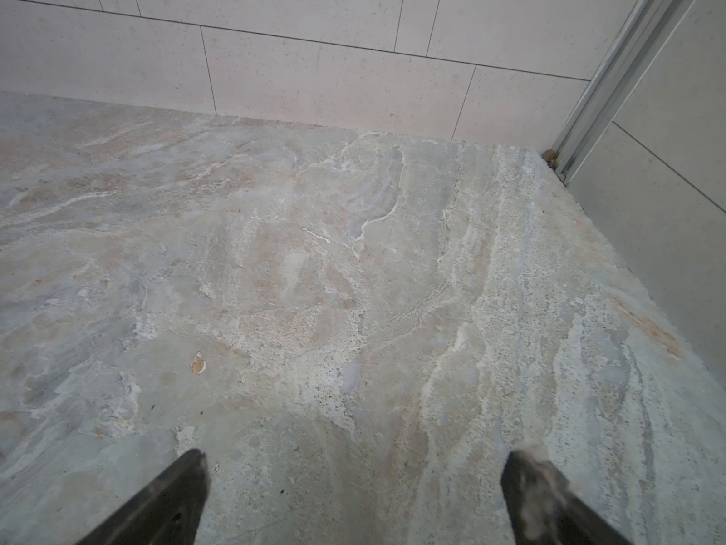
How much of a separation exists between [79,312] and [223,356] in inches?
3.72

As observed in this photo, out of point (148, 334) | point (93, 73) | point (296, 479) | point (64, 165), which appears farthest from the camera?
point (93, 73)

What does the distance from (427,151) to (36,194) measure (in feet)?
1.230

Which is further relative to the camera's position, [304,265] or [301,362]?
[304,265]

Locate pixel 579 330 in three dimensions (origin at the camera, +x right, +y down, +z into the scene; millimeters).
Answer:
(157, 40, 228)

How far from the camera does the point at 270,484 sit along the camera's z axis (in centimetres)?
13.6

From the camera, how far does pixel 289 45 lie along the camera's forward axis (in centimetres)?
35.5

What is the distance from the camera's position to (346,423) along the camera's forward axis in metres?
0.159

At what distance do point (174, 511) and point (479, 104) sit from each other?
46.0 centimetres

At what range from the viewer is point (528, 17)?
0.352m

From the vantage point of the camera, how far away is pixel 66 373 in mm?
153

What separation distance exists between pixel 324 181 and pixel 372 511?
0.841ft

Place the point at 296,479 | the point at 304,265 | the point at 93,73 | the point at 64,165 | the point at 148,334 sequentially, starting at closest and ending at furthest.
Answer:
the point at 296,479 → the point at 148,334 → the point at 304,265 → the point at 64,165 → the point at 93,73

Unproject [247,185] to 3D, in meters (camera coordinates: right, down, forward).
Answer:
(-0.108, -0.074, 0.284)

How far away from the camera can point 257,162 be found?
12.23 inches

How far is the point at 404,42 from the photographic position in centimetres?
36.0

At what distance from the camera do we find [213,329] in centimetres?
18.4

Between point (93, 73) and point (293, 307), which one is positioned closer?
point (293, 307)

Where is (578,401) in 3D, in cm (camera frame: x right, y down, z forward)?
(13.2, 7.5, 19.0)

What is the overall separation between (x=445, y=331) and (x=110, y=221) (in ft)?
0.861

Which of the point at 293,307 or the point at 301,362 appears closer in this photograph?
the point at 301,362

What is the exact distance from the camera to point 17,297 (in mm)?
178

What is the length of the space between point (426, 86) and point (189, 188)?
11.54 inches
